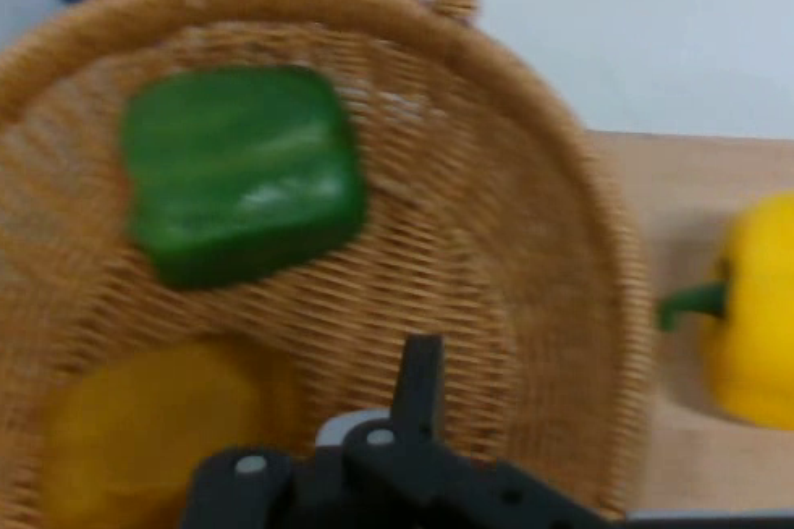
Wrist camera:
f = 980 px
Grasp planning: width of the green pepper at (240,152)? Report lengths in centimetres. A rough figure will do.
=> Approximately 7 cm.
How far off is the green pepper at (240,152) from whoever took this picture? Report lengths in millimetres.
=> The camera is 324 mm from the green pepper at (240,152).
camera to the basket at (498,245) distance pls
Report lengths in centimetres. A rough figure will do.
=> I'd say 37 cm.
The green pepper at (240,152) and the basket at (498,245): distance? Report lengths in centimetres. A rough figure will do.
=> Roughly 10 cm.
